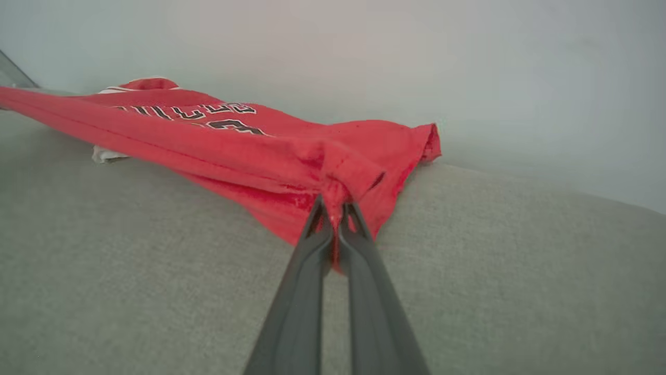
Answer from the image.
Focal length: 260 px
Compute the norm of the vector from the pale wall at pixel (468,63) to the spot at (292,97). Round it.
About 26 cm apart.
I want to know how far the spot at (221,313) is from the camera. Round it.
About 17 cm.
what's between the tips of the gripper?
a bit of red fabric
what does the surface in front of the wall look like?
plain, greyish and slightly textured
Tell which is farther away: the pale wall at pixel (468,63) or the spot at (551,276).
the pale wall at pixel (468,63)
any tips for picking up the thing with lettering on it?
pinch a fold and lift gently
So how far away from us is the spot at (67,258) in this picture? Round it.
About 20 cm from the camera.
